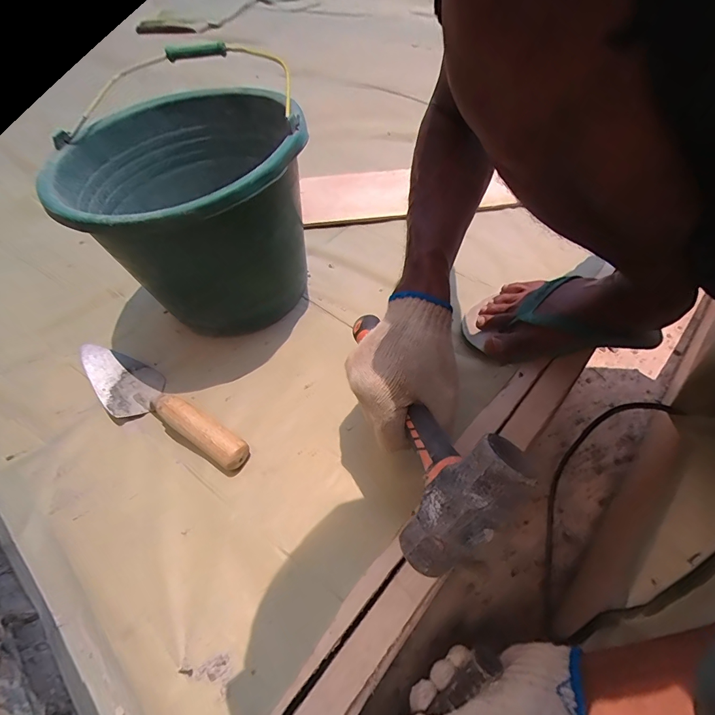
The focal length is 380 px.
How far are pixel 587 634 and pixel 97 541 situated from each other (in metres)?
0.49

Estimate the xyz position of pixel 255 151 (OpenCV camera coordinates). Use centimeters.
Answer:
(-15.1, -30.4, 56.6)

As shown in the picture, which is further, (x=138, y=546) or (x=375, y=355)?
(x=138, y=546)

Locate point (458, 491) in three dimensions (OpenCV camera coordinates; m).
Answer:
(0.064, 0.084, 0.242)

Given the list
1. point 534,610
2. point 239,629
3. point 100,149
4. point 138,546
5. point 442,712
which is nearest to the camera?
point 442,712

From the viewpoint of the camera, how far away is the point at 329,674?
32.8 cm

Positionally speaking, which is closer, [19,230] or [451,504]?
[451,504]

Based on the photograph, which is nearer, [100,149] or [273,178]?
[273,178]

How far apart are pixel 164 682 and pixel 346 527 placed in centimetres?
19.2

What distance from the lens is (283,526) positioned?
0.38m

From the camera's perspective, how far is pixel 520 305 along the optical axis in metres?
0.49

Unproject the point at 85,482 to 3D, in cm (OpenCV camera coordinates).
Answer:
(-30.4, 14.0, 42.9)

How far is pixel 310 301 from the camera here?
0.57 metres

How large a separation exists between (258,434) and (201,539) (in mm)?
120

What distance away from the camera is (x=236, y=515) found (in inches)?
15.50

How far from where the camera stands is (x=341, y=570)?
365 millimetres

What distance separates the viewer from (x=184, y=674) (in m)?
0.32

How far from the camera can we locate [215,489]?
0.42 metres

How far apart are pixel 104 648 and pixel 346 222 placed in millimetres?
638

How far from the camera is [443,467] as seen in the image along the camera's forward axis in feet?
0.87

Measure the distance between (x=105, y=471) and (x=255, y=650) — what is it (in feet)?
0.85

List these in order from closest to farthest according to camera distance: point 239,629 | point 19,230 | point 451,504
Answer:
point 451,504 → point 239,629 → point 19,230

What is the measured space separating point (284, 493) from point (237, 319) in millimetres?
238
